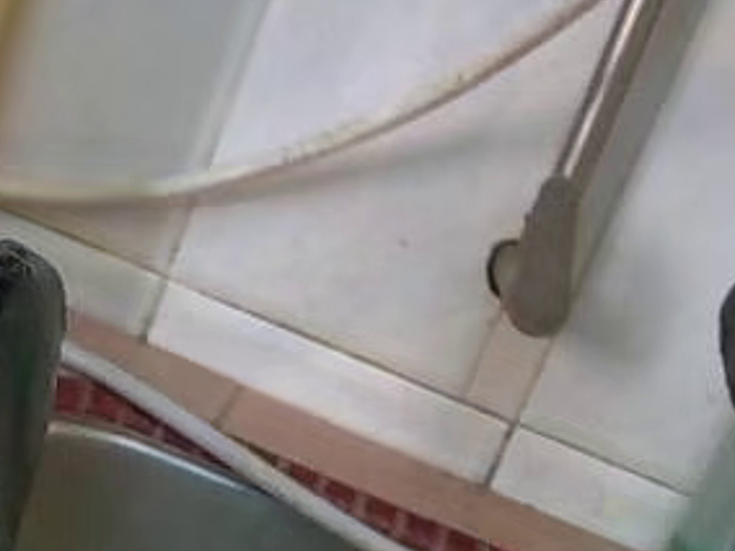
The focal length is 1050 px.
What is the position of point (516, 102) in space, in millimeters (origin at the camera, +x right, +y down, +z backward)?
(71, -85, -508)

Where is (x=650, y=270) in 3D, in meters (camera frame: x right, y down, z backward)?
(0.138, -0.003, -0.520)

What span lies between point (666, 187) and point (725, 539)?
16.5 centimetres

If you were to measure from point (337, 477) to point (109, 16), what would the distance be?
0.833 ft

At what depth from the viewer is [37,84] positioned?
0.516 metres

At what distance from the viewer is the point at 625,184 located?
51.1cm

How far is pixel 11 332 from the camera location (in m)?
0.084

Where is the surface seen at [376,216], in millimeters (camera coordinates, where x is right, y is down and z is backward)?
(3, -31, -522)

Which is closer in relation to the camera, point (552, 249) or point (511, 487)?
point (552, 249)

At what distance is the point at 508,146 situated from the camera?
0.512 metres

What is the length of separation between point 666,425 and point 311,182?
0.710 ft

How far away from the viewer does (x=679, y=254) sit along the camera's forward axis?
0.518m

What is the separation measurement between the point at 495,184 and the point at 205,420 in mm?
182

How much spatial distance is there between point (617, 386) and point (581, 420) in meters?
0.025

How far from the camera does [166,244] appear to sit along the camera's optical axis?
0.528m

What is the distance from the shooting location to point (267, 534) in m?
0.454

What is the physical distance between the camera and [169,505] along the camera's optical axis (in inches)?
17.89

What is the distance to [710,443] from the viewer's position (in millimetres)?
535

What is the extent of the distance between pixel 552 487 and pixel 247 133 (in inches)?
9.43

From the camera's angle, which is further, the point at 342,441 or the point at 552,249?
the point at 342,441
